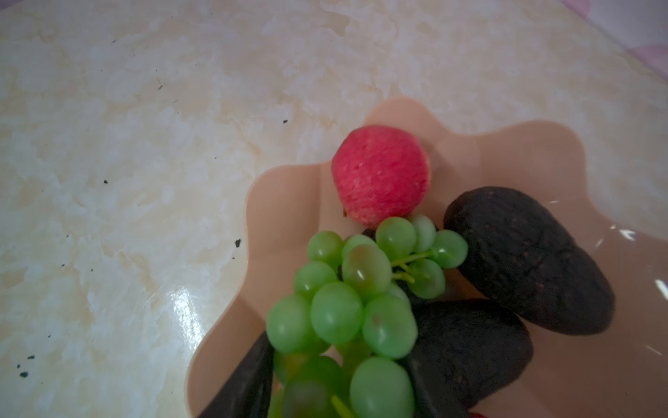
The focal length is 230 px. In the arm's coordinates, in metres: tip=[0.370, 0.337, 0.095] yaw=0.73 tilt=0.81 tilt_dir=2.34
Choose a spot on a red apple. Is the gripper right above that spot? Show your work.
Red apple: pixel (381, 171)
Where the gripper would land: (329, 342)
Gap right in the image ≈ 0.026 m
Gap up in the image ≈ 0.071 m
Image right, in the arm's axes = (cos(yaw), sin(yaw)) = (cos(0.73), sin(0.73)) = (0.745, 0.667)
Image up, in the arm's axes = (-sin(yaw), cos(yaw)) = (-0.667, 0.745)
Move = gap right × image right + gap up × image up = 0.026 × (0.745, 0.667) + 0.071 × (-0.667, 0.745) = (-0.028, 0.070) m
Target = tip + move = (0.370, 0.337) + (-0.028, 0.070) = (0.342, 0.407) m
Length of the move = √((-0.028)² + 0.070²) = 0.075 m
Lined up (within 0.02 m)? 0.075 ≥ 0.02, so no
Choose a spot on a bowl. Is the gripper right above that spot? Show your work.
Bowl: pixel (602, 375)
Where the gripper would land: (329, 342)
Gap right in the image ≈ 0.149 m
Gap up in the image ≈ -0.023 m
Image right, in the arm's axes = (cos(yaw), sin(yaw)) = (cos(0.73), sin(0.73)) = (0.745, 0.667)
Image up, in the arm's axes = (-sin(yaw), cos(yaw)) = (-0.667, 0.745)
Move = gap right × image right + gap up × image up = 0.149 × (0.745, 0.667) + (-0.023) × (-0.667, 0.745) = (0.126, 0.082) m
Target = tip + move = (0.370, 0.337) + (0.126, 0.082) = (0.496, 0.419) m
Length of the move = √(0.126² + 0.082²) = 0.150 m
Lined up (within 0.02 m)? 0.150 ≥ 0.02, so no
